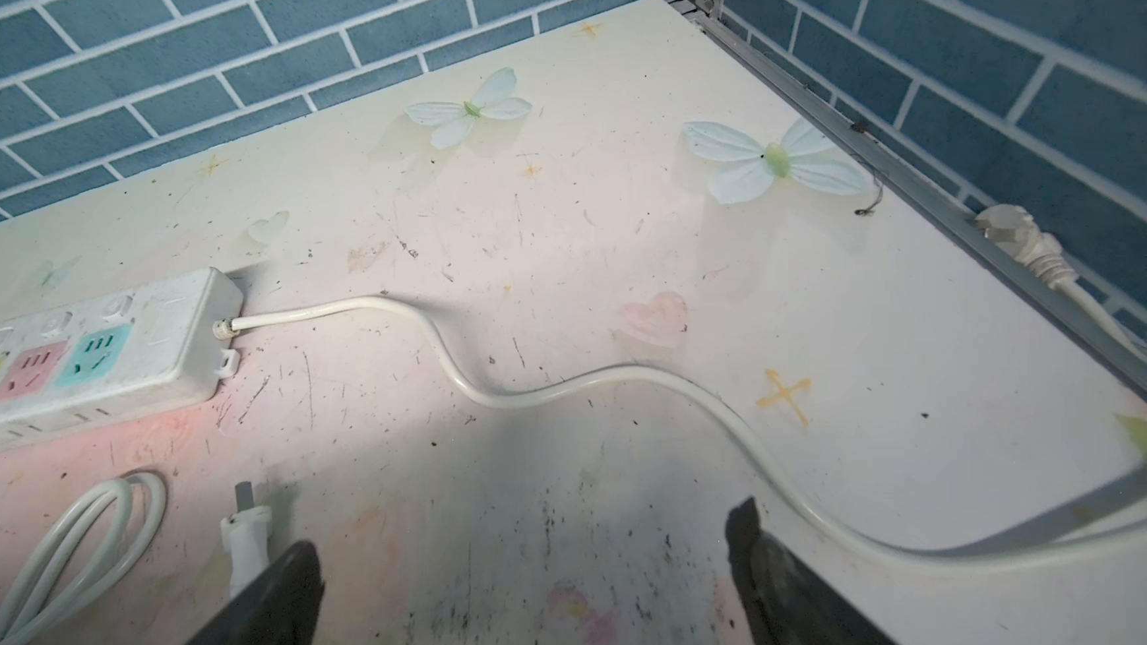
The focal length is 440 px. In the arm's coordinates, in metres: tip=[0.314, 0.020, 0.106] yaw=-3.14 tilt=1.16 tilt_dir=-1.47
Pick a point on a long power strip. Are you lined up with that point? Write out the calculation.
Long power strip: at (53, 369)
Spot straight below the gripper: (579, 612)
Error right in the image ≈ -0.298 m
Error up in the image ≈ 0.111 m
Image right, in the arm's axes = (cos(yaw), sin(yaw)) = (cos(-3.14), sin(-3.14)) = (-1.000, -0.002)
Image up, in the arm's axes = (-sin(yaw), cos(yaw)) = (0.002, -1.000)
Move = error right × image right + error up × image up = -0.298 × (-1.000, -0.002) + 0.111 × (0.002, -1.000) = (0.298, -0.110) m
Goal = tip + move = (0.314, 0.020) + (0.298, -0.110) = (0.612, -0.090) m
Distance to move = √(0.298² + (-0.110)²) = 0.318 m
Lined up (within 0.02 m)? 0.318 ≥ 0.02, so no
